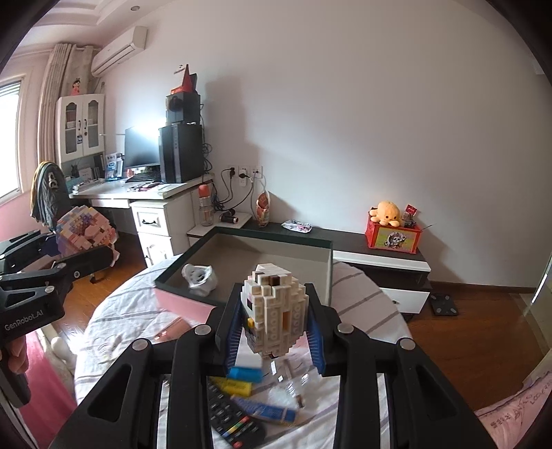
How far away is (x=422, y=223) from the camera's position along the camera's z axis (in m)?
1.190

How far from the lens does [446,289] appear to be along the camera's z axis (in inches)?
50.37

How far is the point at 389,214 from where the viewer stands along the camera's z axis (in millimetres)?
1058

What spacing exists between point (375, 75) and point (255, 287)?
57.19 inches

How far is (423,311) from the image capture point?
1.151 m

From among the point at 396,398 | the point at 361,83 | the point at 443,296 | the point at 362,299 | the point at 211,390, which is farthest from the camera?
the point at 443,296

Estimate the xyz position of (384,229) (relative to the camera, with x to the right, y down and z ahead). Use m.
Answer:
(0.637, -0.043, 1.082)

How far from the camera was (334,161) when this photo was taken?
1211mm

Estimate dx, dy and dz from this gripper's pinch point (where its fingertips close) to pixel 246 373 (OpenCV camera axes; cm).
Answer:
(-3.1, 12.8, 8.7)

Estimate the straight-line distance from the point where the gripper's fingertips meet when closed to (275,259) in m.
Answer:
0.344

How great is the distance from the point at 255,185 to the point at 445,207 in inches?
52.86

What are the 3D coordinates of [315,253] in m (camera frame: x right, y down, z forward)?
(0.095, 0.037, 0.459)

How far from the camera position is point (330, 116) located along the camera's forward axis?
43.42 inches

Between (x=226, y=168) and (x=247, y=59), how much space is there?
2.640 ft

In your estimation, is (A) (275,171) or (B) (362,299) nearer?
(B) (362,299)

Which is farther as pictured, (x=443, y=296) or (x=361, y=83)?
(x=443, y=296)

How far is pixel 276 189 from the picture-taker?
1.382 meters

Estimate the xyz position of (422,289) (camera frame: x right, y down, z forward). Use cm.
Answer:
(87.1, 30.3, 98.0)

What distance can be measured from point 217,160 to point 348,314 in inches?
53.70

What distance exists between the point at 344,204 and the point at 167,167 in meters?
1.137

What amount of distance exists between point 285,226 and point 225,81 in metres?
1.098

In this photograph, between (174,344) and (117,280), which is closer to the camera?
(174,344)

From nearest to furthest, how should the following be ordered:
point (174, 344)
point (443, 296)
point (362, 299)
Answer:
1. point (174, 344)
2. point (362, 299)
3. point (443, 296)

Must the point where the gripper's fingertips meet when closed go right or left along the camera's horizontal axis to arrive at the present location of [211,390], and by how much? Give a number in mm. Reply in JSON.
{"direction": "left", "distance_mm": 66}

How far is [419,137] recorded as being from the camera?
0.987 metres

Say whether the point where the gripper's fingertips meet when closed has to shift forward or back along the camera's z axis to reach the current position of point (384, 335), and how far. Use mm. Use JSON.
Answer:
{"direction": "forward", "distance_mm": 142}

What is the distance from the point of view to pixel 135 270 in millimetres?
1524
